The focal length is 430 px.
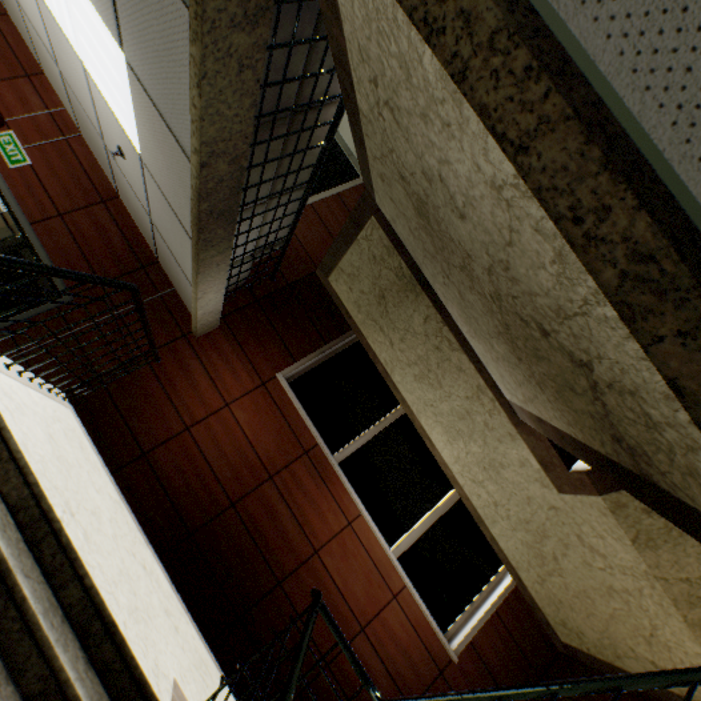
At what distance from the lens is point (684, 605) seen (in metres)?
3.68

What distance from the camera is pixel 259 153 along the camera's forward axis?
309cm

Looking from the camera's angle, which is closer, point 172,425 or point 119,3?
point 119,3

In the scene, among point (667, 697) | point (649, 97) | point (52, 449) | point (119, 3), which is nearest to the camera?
point (649, 97)

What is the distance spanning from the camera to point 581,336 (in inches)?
55.9

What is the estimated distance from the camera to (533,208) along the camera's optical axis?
117cm

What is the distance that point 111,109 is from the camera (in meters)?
3.60

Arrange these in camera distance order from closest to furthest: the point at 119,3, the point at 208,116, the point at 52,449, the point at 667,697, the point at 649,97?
1. the point at 649,97
2. the point at 208,116
3. the point at 119,3
4. the point at 52,449
5. the point at 667,697

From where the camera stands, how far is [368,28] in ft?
4.82

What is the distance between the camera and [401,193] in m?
2.71

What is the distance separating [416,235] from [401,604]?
4.47 metres

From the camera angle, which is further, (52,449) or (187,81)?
(52,449)

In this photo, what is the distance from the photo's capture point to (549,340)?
5.78 ft

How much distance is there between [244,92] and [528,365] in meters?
2.04

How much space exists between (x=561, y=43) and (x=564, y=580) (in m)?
5.56

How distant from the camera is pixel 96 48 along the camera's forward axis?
304 centimetres

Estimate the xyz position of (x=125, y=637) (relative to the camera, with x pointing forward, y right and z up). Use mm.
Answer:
(2447, -1208, -1539)

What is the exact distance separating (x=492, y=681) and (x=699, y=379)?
20.5 ft

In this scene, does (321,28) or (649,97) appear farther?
(321,28)

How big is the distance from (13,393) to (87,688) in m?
1.81

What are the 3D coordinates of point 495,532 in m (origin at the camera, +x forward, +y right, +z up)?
(5.61, 1.87, -2.32)

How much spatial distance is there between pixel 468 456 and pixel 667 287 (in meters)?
4.78

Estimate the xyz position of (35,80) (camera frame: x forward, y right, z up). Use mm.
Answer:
(5431, -4097, 3526)
